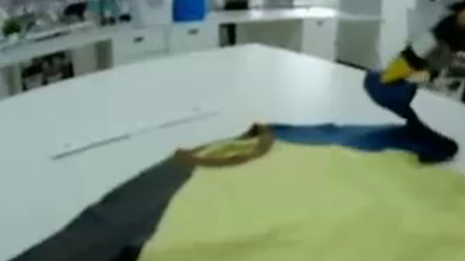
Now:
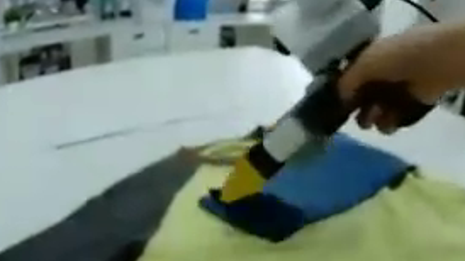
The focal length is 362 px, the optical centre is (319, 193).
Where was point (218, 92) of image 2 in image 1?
[216, 91]
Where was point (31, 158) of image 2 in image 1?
[32, 169]
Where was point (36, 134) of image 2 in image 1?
[36, 145]
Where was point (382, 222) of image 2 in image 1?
[382, 216]
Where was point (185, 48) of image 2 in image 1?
[185, 48]
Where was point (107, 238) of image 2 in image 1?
[105, 244]
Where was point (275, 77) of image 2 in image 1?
[275, 73]
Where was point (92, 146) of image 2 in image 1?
[91, 153]
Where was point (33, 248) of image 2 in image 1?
[33, 258]
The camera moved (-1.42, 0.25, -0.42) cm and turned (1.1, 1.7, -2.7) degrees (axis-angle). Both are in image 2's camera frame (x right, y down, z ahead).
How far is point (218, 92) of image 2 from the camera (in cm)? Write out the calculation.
In image 1: (216, 91)
Lens distortion: too large to triangulate
Estimated depth ≈ 66.7 cm
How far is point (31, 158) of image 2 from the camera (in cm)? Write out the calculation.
In image 1: (32, 169)
Lens distortion: too large to triangulate
Estimated depth ≈ 36.9 cm
